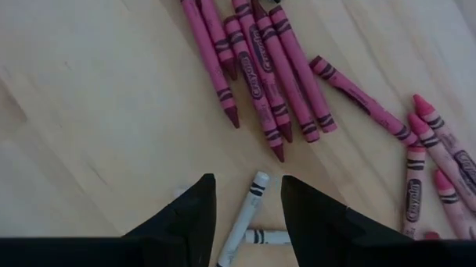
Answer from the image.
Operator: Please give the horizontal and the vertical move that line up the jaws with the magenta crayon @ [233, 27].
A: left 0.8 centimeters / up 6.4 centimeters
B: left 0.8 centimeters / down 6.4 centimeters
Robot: A
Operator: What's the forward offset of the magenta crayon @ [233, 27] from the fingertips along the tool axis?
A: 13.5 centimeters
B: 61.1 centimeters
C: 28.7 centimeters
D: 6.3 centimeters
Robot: D
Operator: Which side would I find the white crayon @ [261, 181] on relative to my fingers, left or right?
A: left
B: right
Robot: B
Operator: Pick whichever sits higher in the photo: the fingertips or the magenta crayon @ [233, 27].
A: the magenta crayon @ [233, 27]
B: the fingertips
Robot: A
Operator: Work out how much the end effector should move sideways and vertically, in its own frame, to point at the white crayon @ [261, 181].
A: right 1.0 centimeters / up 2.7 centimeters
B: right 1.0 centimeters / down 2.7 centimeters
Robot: B
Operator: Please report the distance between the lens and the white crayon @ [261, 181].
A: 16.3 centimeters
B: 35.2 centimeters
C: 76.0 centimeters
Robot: A
